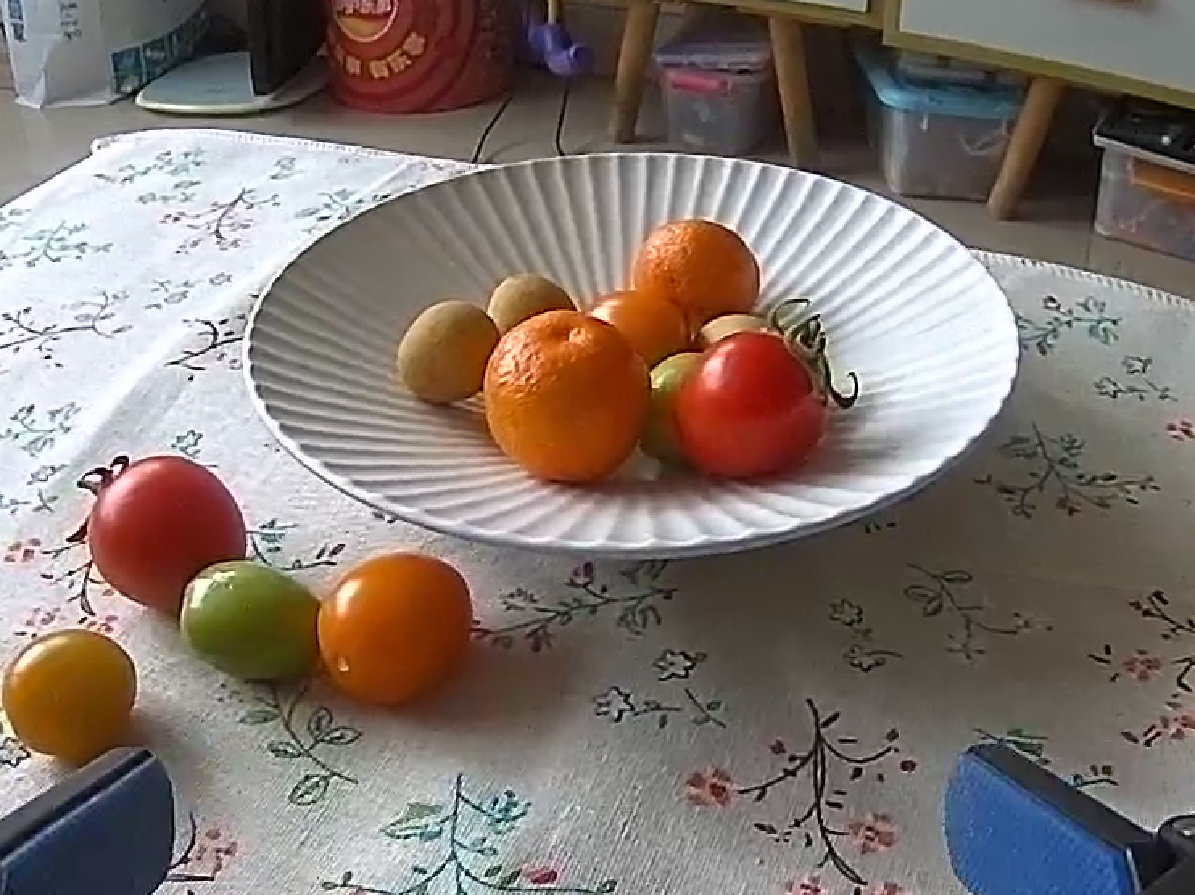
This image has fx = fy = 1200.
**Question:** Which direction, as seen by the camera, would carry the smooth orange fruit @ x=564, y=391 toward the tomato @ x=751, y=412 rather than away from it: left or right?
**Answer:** right

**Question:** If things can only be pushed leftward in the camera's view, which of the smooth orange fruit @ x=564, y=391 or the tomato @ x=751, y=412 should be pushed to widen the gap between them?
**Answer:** the smooth orange fruit

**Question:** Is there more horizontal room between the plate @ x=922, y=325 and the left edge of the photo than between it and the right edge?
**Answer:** yes

